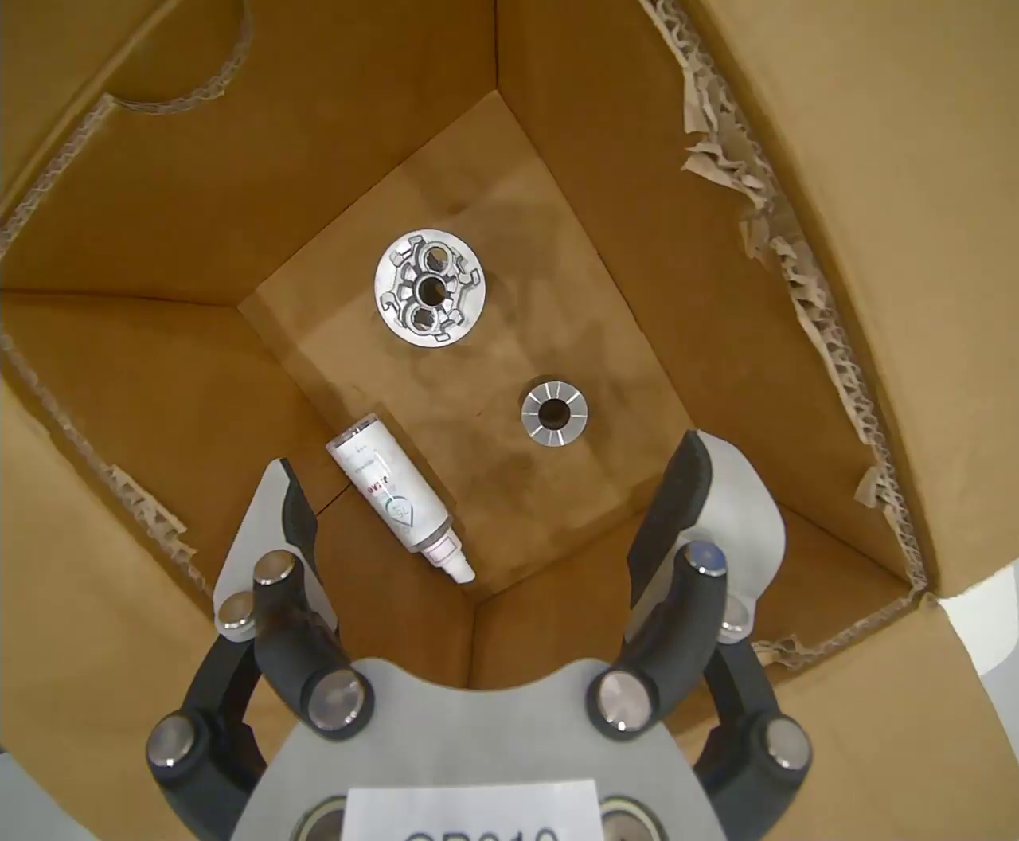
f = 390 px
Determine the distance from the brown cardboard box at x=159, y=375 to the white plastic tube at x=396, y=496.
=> 5.6 inches
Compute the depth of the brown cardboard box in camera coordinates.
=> 7.0 inches
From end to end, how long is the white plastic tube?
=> 5.4 inches
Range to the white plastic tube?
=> 10.1 inches
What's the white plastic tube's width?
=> 1.5 inches
